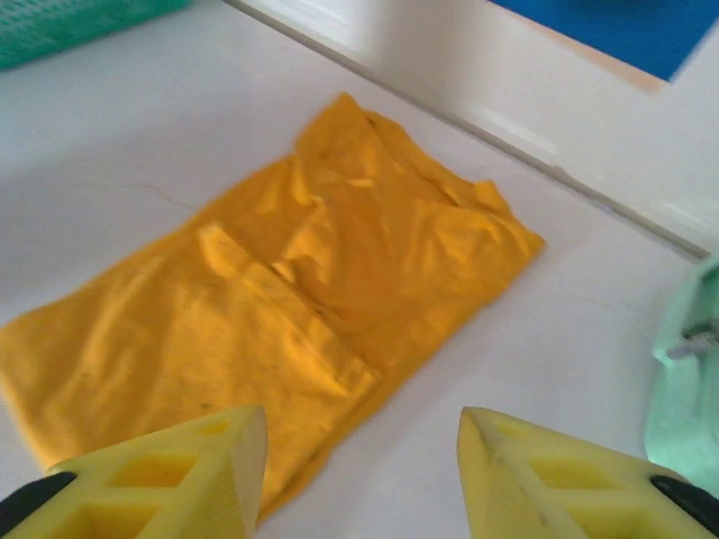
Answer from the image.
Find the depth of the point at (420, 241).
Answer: 409 mm
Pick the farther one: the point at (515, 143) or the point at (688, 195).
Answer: The point at (515, 143)
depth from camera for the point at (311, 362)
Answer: 333 mm
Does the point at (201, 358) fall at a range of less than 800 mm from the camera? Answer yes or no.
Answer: Yes
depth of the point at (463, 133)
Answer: 523 mm
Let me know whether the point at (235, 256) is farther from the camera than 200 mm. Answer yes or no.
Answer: Yes
